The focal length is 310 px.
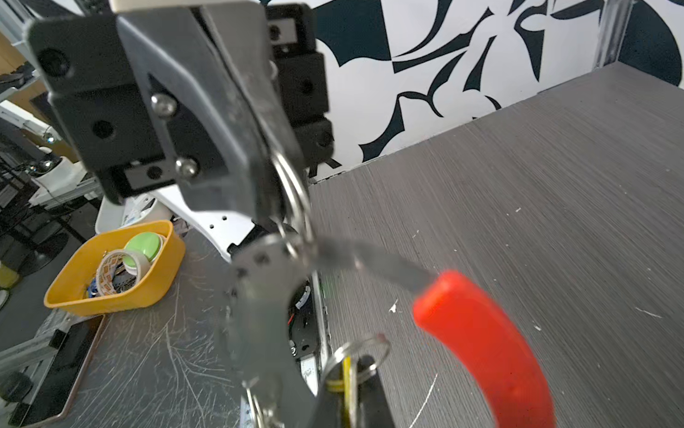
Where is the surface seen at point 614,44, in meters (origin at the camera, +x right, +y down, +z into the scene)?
(0.595, -0.347, 0.646)

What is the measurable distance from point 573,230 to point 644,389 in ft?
0.620

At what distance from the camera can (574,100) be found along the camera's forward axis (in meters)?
0.603

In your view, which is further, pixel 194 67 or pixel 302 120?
pixel 302 120

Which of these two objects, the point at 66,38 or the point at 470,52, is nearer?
the point at 66,38

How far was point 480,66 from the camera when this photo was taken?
2.160ft

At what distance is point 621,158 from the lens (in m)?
0.486

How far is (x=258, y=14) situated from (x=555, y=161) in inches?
22.75

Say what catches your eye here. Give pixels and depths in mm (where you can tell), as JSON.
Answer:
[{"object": "yellow key", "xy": [346, 387], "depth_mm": 81}, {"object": "keyring", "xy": [488, 360]}, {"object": "silver split ring", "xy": [291, 190]}]

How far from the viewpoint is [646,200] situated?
0.433 meters

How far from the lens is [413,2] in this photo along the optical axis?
0.554 m

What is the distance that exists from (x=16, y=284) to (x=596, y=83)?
3.311 m

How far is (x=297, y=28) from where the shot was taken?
0.452ft

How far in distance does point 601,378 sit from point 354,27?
1.962 feet

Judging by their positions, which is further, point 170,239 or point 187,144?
point 170,239

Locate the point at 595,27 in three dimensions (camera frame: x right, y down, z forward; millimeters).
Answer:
(552, -381, 642)

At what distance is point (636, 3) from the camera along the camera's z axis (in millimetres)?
584

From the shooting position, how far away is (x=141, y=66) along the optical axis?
3.68 inches
